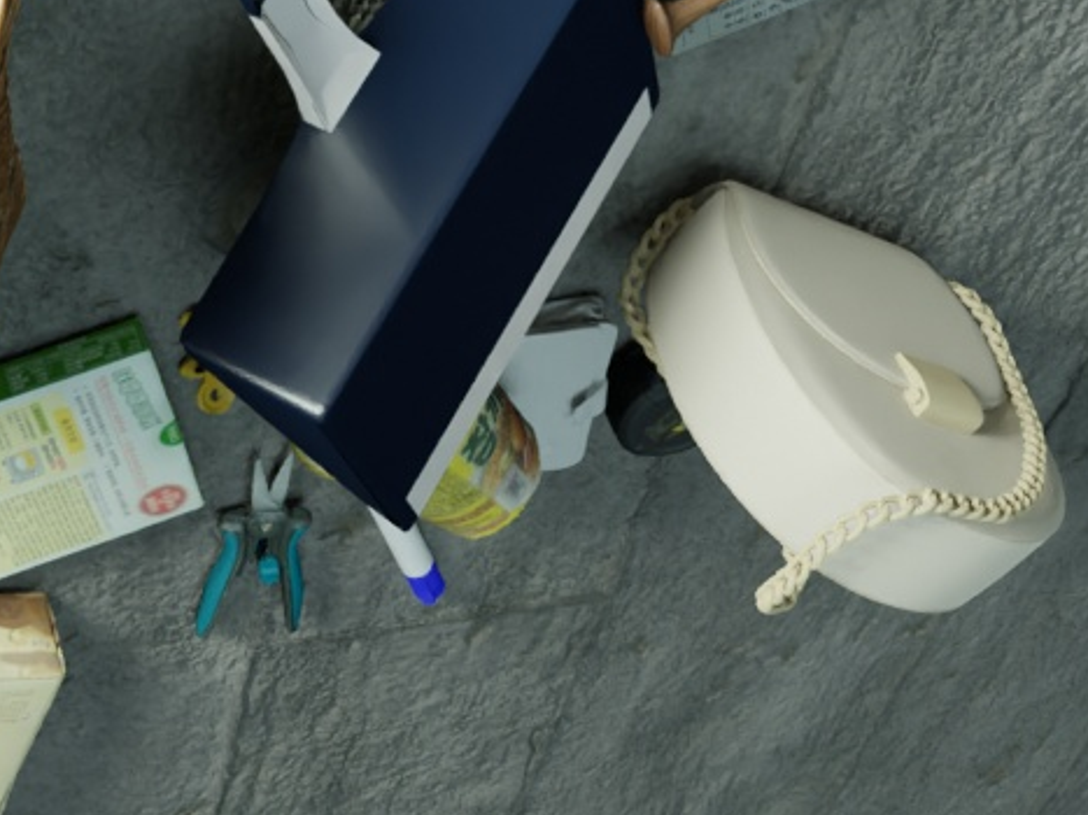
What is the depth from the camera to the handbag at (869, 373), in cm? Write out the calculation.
Edges: (743, 184), (948, 611)
Real size across the view ≈ 22.9 cm
Size in the image = √((948 - 743)² + (611 - 184)²) = 474 px
Focal length ≈ 2140 px
Distance = focal length · real size / size in the image = 2140 · 22.9 / 474 = 103.4 cm
